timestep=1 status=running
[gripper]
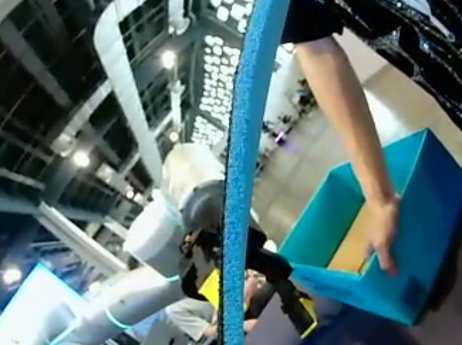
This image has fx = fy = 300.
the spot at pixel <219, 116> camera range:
7.75 m.
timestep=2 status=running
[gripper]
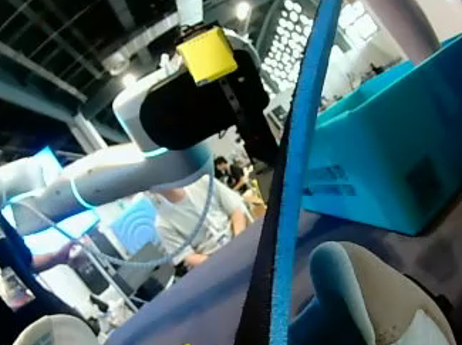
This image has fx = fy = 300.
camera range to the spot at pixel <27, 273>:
0.69 m.
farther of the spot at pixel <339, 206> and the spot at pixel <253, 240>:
The spot at pixel <253, 240>.
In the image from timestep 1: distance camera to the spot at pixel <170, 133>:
7.99 m.
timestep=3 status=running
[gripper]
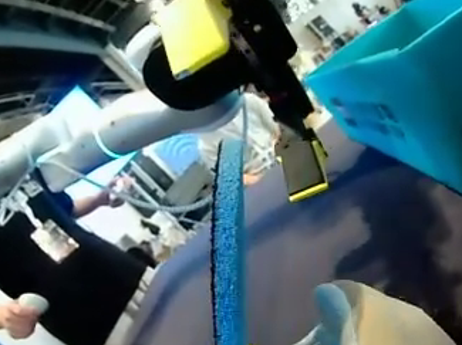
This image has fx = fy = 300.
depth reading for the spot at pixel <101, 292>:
0.73 m.
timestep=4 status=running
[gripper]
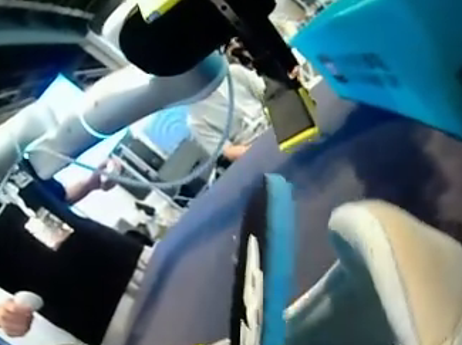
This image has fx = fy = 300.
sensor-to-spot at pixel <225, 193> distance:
0.69 m.
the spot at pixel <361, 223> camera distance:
0.07 m.
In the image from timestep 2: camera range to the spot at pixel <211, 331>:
0.38 m.
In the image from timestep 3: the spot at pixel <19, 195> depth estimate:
0.71 m.
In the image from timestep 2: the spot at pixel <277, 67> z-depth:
7.68 m.
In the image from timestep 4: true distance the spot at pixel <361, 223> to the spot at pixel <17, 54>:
6.45 m.
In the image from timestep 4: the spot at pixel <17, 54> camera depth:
4.40 m.
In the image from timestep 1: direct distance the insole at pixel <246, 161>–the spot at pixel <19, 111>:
5.71 m.
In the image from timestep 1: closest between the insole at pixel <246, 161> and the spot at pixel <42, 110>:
The insole at pixel <246, 161>.
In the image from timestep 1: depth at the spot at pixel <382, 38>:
0.36 m.
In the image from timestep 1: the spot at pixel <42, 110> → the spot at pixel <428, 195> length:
6.00 m.
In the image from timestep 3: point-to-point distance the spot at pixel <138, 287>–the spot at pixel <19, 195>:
0.46 m.
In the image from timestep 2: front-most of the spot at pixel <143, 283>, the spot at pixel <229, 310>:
The spot at pixel <229, 310>.
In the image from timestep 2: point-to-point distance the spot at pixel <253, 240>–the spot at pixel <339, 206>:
0.29 m.
